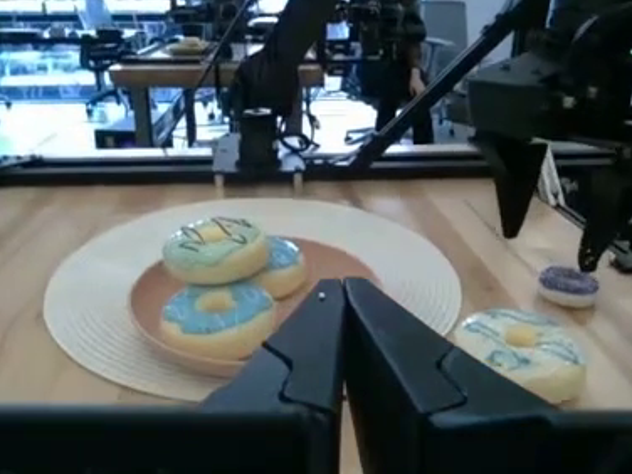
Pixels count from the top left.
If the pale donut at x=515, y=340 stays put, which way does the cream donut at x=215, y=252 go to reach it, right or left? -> right
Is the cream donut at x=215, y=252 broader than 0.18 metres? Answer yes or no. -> no
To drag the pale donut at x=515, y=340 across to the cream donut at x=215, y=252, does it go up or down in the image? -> up
